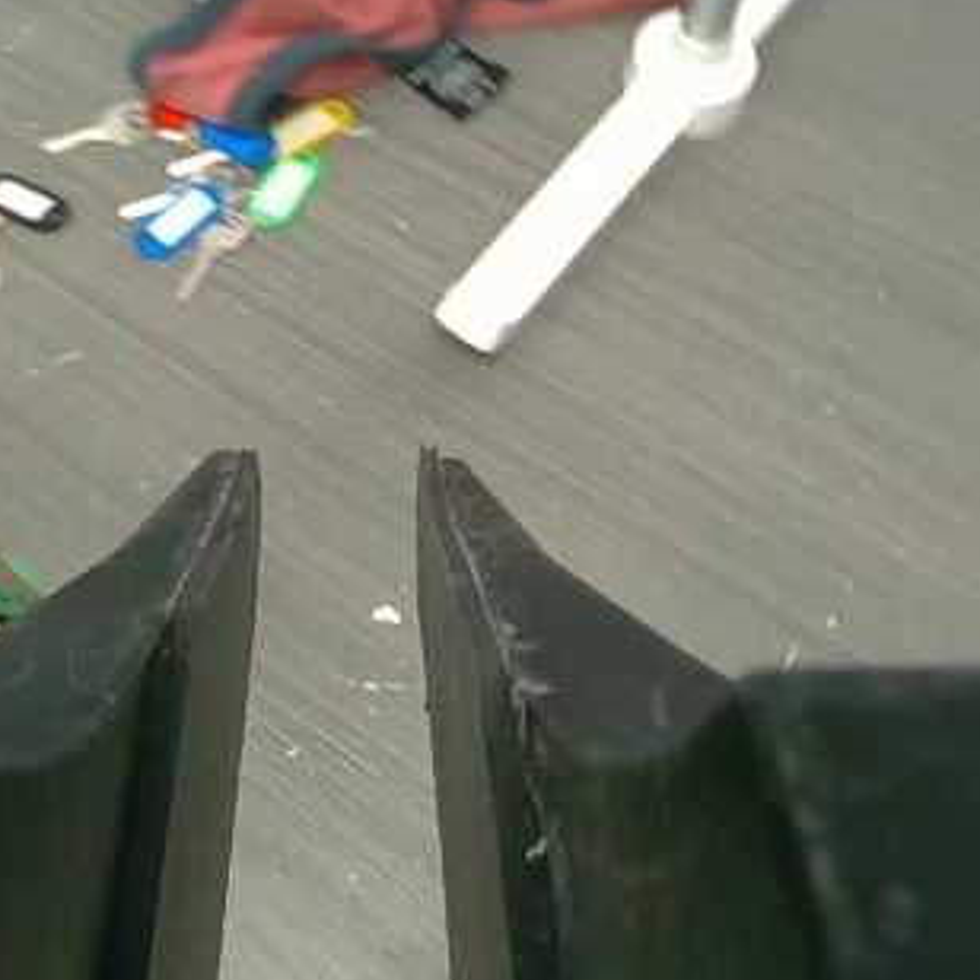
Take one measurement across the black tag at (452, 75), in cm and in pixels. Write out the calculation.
Physical size ≈ 3.9 cm
Edges: (426, 58), (490, 100)
Size in the image = sqrt((490 - 426)^2 + (100 - 58)^2) = 77 px
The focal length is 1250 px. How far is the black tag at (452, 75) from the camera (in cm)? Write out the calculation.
Depth = focal length * physical size / size in the image = 1250 * 3.9 / 77 = 63.3 cm
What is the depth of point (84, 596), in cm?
9.9
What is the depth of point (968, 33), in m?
0.61
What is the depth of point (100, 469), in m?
0.53
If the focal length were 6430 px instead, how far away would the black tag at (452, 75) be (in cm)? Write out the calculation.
Depth = focal length * physical size / size in the image = 6430 * 3.9 / 77 = 325.7 cm
